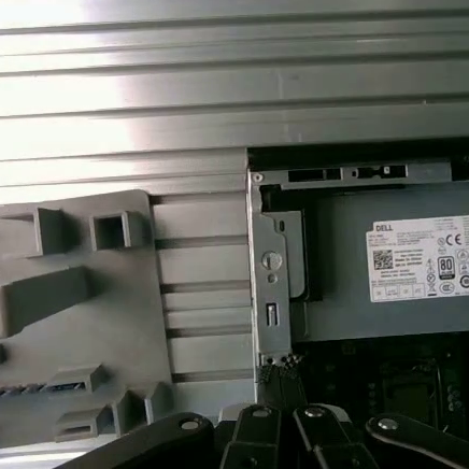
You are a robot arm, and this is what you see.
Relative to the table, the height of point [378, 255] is 15.7 cm.
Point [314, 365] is 1.6 cm above the table.
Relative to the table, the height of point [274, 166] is 16.8 cm.
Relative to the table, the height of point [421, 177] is 16.6 cm.
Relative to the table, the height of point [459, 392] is 1.7 cm.
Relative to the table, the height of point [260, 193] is 16.7 cm.
